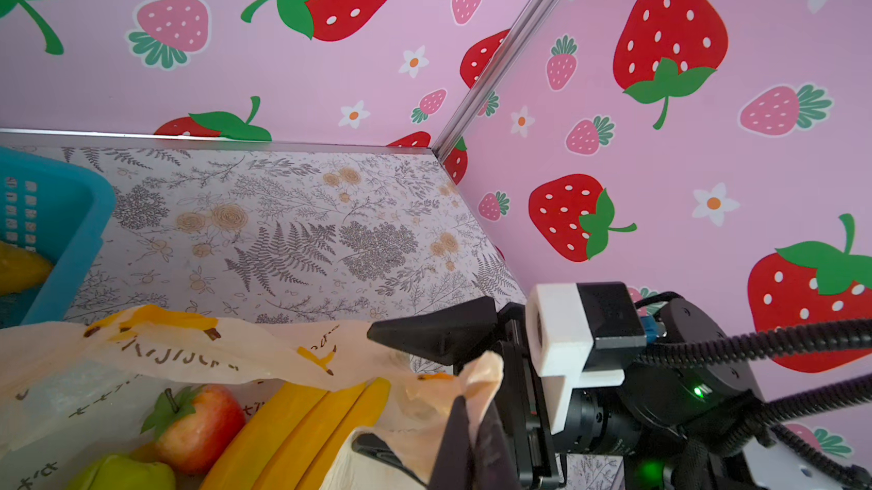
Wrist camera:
If you flipped this picture across its horizontal axis, on which side of the green pear would the strawberry seen at (572, 211) be: left or right?
[a] right
[b] left
-> a
Suppose the image is rotated 180 degrees. Which of the strawberry seen at (572, 211) or the green pear would end up nearer the bottom edge?
[a] the strawberry
[b] the green pear
-> a
If pixel size alone were used to judge real size, would that method overestimate or underestimate the strawberry seen at (572, 211) relative to the green pear?
[a] underestimate
[b] overestimate
-> a
With +z pointing forward from the camera, does the green pear have the lesser z coordinate compared with the strawberry seen at (572, 211)?
[a] no
[b] yes
-> b
When the green pear is dragged toward the photo's centre, which side of it leads, left or right?
[a] right
[b] left
-> a
